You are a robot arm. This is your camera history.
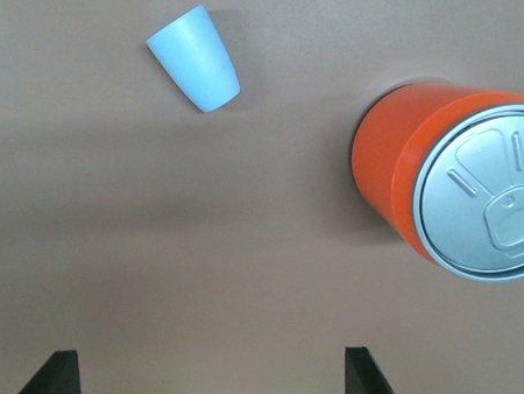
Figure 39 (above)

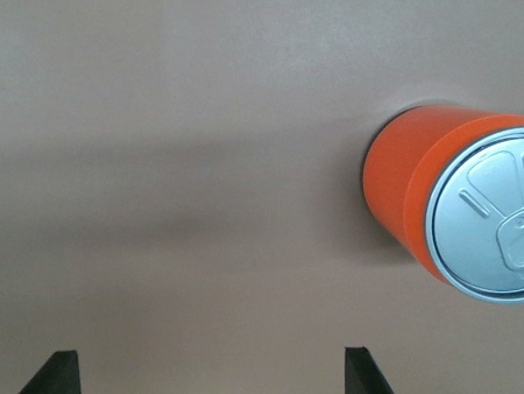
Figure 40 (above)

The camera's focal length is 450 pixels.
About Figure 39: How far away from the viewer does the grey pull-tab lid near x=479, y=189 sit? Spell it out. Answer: Sixteen inches.
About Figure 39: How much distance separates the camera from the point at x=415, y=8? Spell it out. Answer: Twenty-one inches.
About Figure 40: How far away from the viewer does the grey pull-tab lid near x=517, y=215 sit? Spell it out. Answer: Sixteen inches.
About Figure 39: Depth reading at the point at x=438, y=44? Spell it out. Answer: Twenty-two inches.
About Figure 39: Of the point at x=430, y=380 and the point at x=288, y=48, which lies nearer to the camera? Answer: The point at x=288, y=48.
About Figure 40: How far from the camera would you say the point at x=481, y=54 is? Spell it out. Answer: Twenty-two inches.
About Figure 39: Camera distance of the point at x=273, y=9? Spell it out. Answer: Twenty-one inches.
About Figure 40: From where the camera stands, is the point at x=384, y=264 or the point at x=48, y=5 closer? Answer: The point at x=48, y=5.
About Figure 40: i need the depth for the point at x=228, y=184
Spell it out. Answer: Twenty-four inches.
